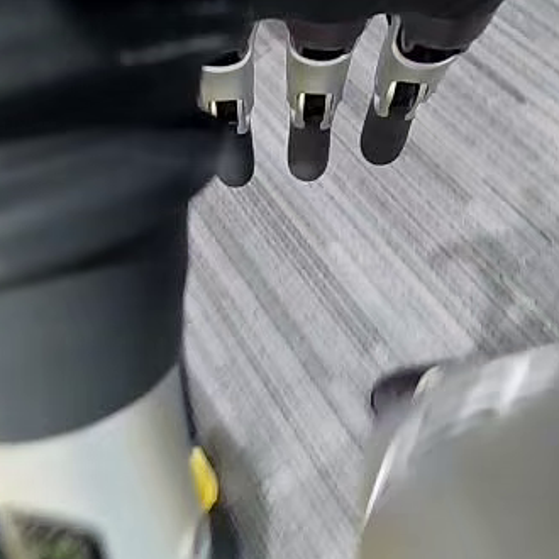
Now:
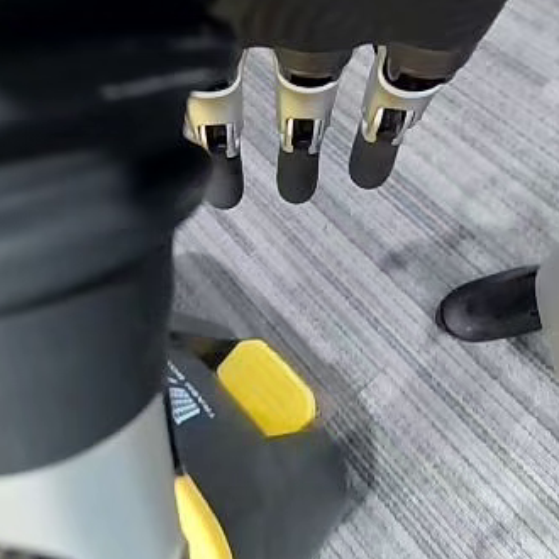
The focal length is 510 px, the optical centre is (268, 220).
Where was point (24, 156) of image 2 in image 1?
on the gripper
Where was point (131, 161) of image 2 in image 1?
on the gripper
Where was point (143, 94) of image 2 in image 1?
on the gripper
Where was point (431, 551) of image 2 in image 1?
out of view
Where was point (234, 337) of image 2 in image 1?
hidden
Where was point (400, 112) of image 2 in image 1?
on the gripper
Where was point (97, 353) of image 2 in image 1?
on the gripper
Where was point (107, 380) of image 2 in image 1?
on the gripper
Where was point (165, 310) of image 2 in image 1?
on the gripper
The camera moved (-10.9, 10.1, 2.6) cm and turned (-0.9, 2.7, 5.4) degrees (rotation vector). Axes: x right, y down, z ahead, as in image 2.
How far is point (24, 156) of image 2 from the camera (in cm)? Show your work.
Same point in image 1: it moves with the camera, so can't triangulate
Depth by eye ≈ 4.8 cm
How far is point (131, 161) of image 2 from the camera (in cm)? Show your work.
Same point in image 1: it moves with the camera, so can't triangulate
Depth by eye ≈ 5.4 cm
